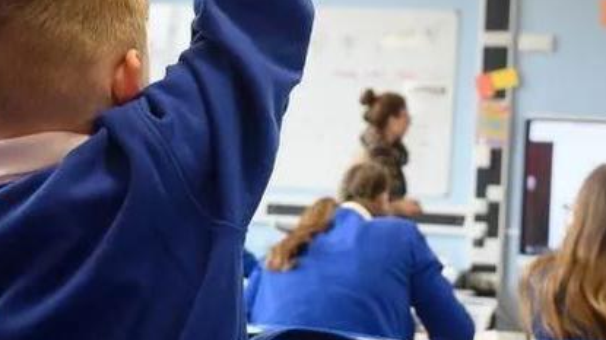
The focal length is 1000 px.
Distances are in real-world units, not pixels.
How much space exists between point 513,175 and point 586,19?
0.90 m

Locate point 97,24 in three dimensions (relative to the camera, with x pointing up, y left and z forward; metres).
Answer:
(0.13, 0.17, 0.88)

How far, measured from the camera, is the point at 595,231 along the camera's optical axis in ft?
7.48

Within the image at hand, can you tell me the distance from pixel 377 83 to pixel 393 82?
9cm

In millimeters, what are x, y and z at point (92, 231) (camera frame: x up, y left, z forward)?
(-45, 156, 790)

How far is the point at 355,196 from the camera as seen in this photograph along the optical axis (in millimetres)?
2821

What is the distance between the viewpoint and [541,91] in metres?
5.10

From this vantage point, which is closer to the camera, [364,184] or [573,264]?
[573,264]

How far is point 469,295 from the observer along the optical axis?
448cm

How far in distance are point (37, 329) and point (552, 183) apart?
4.41 metres

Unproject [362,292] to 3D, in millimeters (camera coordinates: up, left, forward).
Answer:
(-310, -155, 2579)

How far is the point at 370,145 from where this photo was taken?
3.92 meters

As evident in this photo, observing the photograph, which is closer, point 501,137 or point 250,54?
point 250,54

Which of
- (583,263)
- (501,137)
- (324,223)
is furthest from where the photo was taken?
(501,137)

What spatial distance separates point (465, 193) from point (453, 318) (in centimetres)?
268

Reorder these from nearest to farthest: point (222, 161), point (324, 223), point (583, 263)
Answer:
1. point (222, 161)
2. point (583, 263)
3. point (324, 223)

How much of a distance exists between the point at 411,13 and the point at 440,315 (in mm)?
3006

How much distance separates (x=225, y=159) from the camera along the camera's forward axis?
80 cm

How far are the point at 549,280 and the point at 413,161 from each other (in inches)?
119

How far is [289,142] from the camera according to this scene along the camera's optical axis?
18.1 feet

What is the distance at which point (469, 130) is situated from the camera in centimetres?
522

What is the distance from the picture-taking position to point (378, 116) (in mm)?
3940
